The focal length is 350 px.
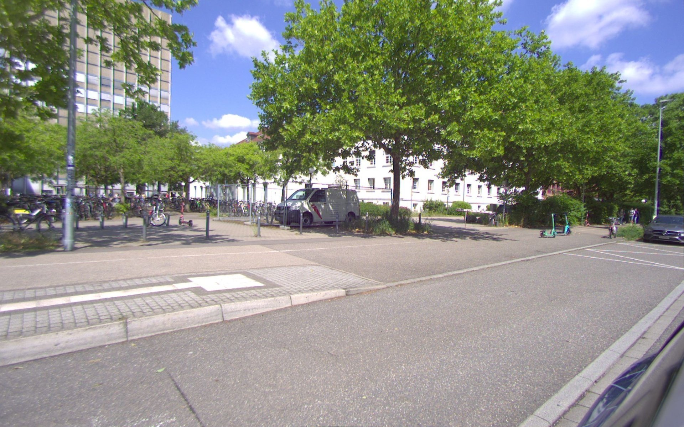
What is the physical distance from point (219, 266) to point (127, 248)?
9.85 ft

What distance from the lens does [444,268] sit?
7909 millimetres

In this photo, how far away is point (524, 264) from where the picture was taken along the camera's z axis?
30.0 feet

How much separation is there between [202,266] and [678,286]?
30.7 ft

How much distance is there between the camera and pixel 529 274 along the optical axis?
7.78 m

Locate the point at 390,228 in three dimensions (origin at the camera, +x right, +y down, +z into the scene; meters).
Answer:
(2.26, 0.78, 14.91)

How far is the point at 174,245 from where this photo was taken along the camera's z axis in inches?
349

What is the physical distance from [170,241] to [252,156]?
68.4 feet

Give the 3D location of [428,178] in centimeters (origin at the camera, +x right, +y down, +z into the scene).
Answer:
(1064, -349, 4137)

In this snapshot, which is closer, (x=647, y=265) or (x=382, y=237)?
(x=647, y=265)

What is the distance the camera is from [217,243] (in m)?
9.65

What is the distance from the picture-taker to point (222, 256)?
7.74 m

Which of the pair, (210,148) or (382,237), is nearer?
(382,237)

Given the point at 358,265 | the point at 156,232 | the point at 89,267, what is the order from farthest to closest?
the point at 156,232, the point at 358,265, the point at 89,267

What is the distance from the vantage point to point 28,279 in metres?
5.00

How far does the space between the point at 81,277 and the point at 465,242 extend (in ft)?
38.1

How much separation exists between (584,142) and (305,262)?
63.2 ft

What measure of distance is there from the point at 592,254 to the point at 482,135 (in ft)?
16.8

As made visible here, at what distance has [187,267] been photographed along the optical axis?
632 centimetres

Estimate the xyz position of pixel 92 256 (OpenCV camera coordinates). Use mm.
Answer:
(-4777, 893, 6908)

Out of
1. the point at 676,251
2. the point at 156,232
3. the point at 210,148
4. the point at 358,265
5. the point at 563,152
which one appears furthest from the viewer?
the point at 210,148

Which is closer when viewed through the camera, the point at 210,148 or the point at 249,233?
the point at 249,233

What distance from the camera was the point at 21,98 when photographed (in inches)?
316
